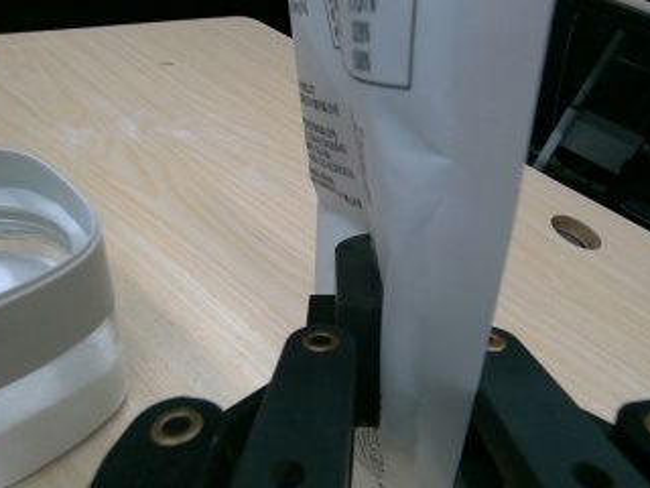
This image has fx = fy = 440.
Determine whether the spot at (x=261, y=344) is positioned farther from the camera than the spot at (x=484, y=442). Yes.
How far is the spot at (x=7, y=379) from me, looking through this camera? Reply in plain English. I'd estimate 137 mm.
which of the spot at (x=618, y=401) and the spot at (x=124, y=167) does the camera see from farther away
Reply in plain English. That's the spot at (x=124, y=167).
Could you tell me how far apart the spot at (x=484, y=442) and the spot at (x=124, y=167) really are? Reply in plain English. They're about 337 mm apart.
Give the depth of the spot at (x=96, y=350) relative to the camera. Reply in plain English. 167 mm or so.
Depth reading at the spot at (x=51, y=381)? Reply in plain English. I'd estimate 154 mm.
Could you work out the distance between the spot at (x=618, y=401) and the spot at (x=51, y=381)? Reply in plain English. Roughly 307 mm.
